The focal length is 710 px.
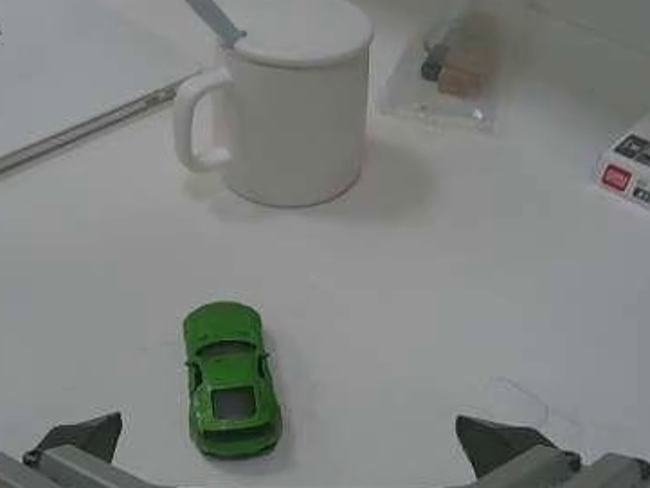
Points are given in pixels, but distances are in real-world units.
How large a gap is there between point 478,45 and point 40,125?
324 mm

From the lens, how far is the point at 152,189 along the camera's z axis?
1.378 ft

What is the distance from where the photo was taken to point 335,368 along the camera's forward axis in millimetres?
333

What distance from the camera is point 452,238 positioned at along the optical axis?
40.7cm

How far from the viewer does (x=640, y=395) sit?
1.103 ft

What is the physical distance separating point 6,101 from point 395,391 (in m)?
0.325

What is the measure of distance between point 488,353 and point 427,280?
0.054 metres

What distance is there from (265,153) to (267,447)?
0.554 feet

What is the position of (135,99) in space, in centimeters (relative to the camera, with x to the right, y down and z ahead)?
(-12.9, -9.8, 47.3)

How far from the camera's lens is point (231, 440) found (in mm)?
283

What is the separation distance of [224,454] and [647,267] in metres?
0.256

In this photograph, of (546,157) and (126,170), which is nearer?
(126,170)

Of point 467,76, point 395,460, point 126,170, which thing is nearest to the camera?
point 395,460

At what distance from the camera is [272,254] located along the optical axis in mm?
386

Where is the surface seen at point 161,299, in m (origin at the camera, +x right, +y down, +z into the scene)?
(-0.084, 0.029, 0.356)

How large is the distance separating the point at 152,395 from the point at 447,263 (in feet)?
0.572

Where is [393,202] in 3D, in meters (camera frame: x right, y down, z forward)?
(0.040, -0.025, 0.427)

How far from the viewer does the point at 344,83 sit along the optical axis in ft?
1.233

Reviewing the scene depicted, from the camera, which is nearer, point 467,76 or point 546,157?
point 546,157

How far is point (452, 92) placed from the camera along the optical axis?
19.65 inches

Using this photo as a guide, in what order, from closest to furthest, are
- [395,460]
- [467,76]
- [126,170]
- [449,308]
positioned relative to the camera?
[395,460] < [449,308] < [126,170] < [467,76]

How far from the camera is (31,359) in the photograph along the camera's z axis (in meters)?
0.321

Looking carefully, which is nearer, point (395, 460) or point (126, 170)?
point (395, 460)
